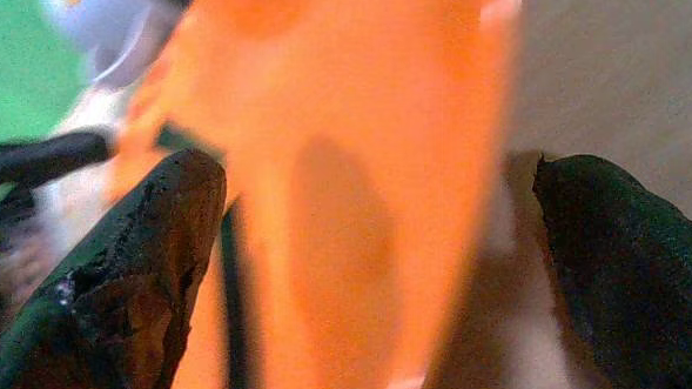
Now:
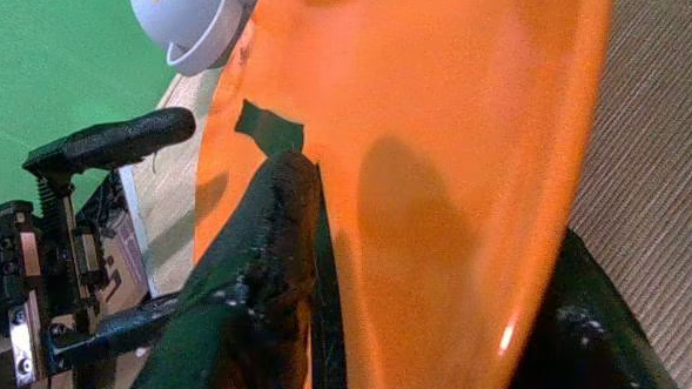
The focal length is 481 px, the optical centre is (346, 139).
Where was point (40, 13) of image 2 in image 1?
out of view
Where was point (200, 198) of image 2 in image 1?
hidden
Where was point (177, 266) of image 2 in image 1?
hidden
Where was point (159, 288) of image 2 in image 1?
hidden
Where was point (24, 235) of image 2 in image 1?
out of view
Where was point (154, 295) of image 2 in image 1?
hidden
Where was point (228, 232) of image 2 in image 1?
on the gripper
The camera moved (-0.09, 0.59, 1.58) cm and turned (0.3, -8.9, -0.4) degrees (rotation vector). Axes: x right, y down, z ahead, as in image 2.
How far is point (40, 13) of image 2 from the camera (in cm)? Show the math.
Match in image 1: out of view, so can't triangulate
Depth ≈ 33.6 cm
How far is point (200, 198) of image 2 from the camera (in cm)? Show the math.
Match in image 1: hidden, so can't triangulate
Depth ≈ 24.0 cm
